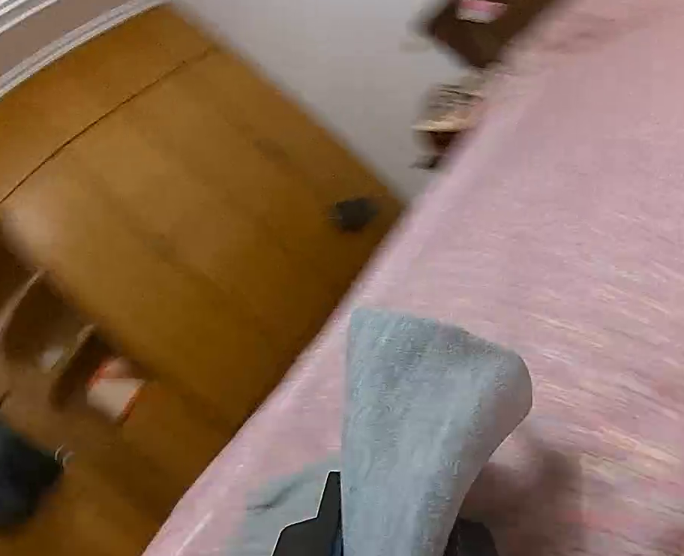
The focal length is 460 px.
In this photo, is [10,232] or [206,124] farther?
[206,124]

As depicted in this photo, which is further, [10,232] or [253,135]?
[253,135]

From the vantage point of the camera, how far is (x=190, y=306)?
5.883 ft

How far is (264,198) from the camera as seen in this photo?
6.908ft

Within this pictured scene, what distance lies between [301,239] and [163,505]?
4.390ft

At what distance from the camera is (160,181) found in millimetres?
1886

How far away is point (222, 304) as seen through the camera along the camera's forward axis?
6.109 feet

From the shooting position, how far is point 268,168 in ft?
7.163

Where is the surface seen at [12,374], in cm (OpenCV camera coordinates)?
(-154.3, 35.8, 172.7)

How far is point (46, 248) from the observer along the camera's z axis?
158.3cm

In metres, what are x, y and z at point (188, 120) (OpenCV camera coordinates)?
(-0.737, -0.778, 2.072)

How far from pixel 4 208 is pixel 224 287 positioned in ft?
3.428

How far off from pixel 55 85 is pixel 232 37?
111.0 cm

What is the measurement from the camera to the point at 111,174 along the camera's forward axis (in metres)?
1.794

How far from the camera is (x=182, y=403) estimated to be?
1.732 m

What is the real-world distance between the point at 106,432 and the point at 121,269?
72.8cm
